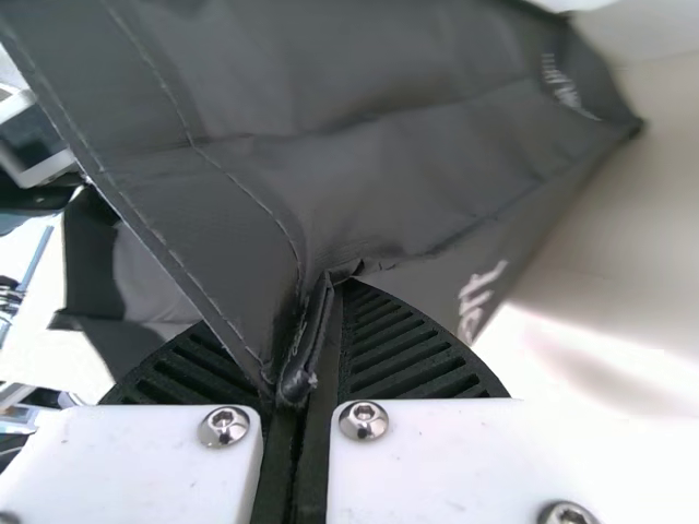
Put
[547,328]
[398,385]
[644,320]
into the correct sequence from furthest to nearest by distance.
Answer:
[547,328], [644,320], [398,385]

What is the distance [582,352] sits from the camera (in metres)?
0.33

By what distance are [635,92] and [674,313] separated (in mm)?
205

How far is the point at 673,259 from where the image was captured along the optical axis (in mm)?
304

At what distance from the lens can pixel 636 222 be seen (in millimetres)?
335

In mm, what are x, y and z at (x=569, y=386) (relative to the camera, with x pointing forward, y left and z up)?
(331, -170, -98)

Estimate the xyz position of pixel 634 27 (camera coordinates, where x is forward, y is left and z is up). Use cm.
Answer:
(33.8, -22.6, 18.6)

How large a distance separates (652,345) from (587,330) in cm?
4.7

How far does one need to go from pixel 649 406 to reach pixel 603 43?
0.30m

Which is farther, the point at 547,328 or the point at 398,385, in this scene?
the point at 547,328

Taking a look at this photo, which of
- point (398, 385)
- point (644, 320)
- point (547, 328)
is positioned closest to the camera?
point (398, 385)

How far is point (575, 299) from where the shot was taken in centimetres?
35.3

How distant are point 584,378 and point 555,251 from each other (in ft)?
0.38

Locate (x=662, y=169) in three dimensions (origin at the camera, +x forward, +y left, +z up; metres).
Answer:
(0.333, -0.245, 0.072)

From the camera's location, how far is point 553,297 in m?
0.37

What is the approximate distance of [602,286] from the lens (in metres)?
0.34

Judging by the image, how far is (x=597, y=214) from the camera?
36.3 cm

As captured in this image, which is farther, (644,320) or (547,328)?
(547,328)

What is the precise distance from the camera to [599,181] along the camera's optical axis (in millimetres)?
373

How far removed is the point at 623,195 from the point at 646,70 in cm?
12.1

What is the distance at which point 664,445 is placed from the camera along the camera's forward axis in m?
0.27

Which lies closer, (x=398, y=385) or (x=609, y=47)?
(x=398, y=385)

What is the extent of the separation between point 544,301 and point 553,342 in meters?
0.04
